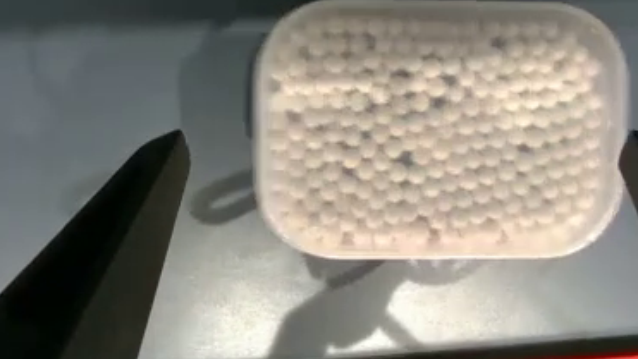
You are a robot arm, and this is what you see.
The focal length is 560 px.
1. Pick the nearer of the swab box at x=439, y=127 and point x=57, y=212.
swab box at x=439, y=127
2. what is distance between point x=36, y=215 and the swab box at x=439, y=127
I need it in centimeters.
16.3
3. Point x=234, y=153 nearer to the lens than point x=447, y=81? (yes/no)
no
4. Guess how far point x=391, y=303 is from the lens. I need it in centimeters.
22.0
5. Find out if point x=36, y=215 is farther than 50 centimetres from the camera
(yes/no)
no
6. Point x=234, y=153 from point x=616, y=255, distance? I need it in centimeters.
15.3
